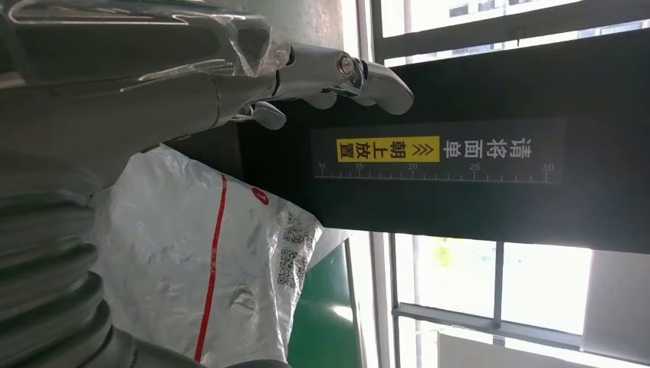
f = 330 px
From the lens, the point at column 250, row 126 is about 358 mm away.
